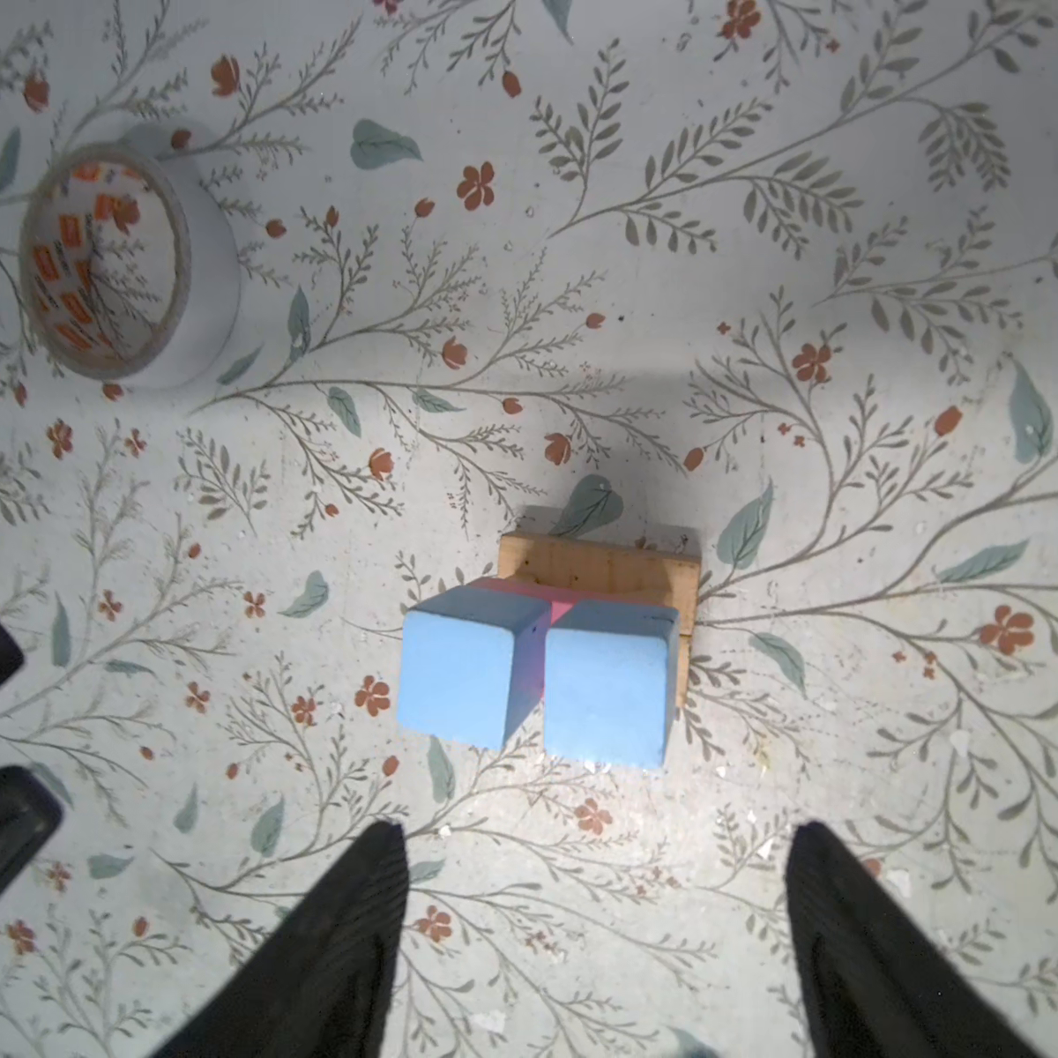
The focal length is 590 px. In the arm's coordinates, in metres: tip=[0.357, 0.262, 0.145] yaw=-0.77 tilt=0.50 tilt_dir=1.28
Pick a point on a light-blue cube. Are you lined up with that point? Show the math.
Light-blue cube: pixel (614, 644)
Going straight down, the gripper lands at: (640, 741)
Gap right in the image ≈ -0.007 m
Gap up in the image ≈ 0.021 m
Image right, in the arm's axes = (cos(yaw), sin(yaw)) = (cos(-0.77), sin(-0.77)) = (0.718, -0.696)
Image up, in the arm's axes = (-sin(yaw), cos(yaw)) = (0.696, 0.718)
Move = gap right · image right + gap up · image up = -0.007 · (0.718, -0.696) + 0.021 · (0.696, 0.718) = (0.010, 0.020) m
Target = tip + move = (0.357, 0.262) + (0.010, 0.020) = (0.367, 0.282) m
Length of the move = √(0.010² + 0.020²) = 0.022 m
Lined up (within 0.02 m)? 0.022 ≥ 0.02, so no
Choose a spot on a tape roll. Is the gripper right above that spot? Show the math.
Tape roll: pixel (126, 248)
Going straight down, the gripper lands at: (640, 741)
Gap right in the image ≈ -0.252 m
Gap up in the image ≈ 0.161 m
Image right, in the arm's axes = (cos(yaw), sin(yaw)) = (cos(-0.77), sin(-0.77)) = (0.718, -0.696)
Image up, in the arm's axes = (-sin(yaw), cos(yaw)) = (0.696, 0.718)
Move = gap right · image right + gap up · image up = -0.252 · (0.718, -0.696) + 0.161 · (0.696, 0.718) = (-0.069, 0.291) m
Target = tip + move = (0.357, 0.262) + (-0.069, 0.291) = (0.288, 0.553) m
Length of the move = √((-0.069)² + 0.291²) = 0.299 m
Lined up (within 0.02 m)? 0.299 ≥ 0.02, so no
